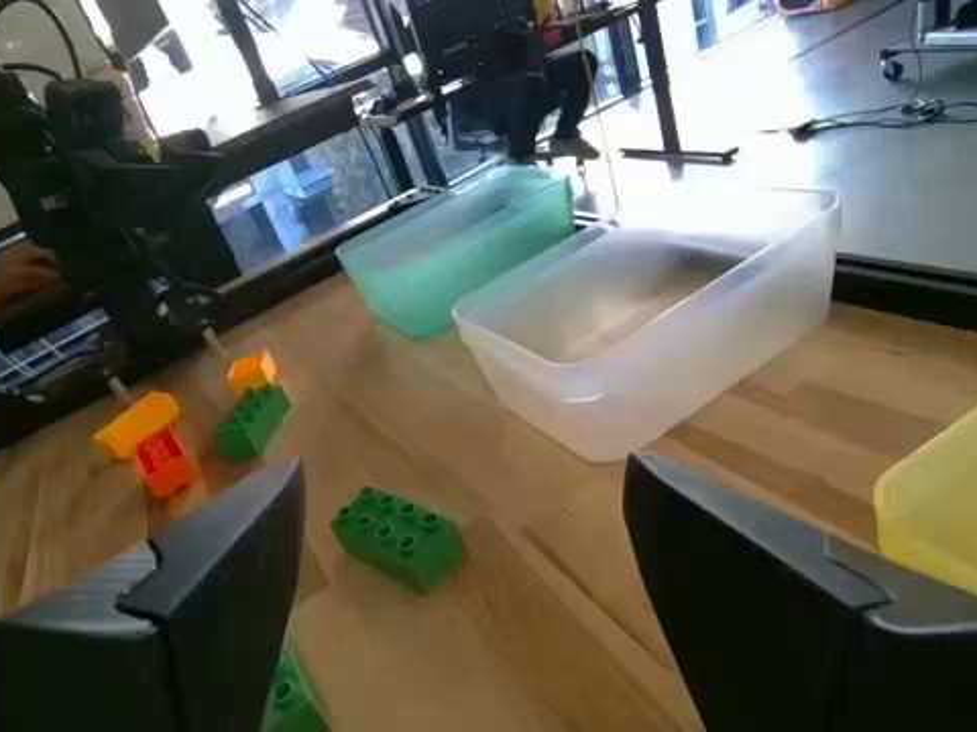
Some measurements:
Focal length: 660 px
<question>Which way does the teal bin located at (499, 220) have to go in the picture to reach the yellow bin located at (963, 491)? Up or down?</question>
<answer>down</answer>
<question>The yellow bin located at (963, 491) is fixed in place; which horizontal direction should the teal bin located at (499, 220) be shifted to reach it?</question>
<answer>right</answer>
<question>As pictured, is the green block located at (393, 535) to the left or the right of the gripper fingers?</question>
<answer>left</answer>
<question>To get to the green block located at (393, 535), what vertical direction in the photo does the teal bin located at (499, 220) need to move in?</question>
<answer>down</answer>
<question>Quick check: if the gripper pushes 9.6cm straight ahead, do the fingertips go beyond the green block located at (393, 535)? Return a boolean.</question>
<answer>false</answer>
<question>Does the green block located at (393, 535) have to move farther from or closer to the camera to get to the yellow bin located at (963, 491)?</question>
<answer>closer</answer>
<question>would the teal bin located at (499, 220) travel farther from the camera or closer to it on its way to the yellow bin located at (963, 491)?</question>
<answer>closer</answer>
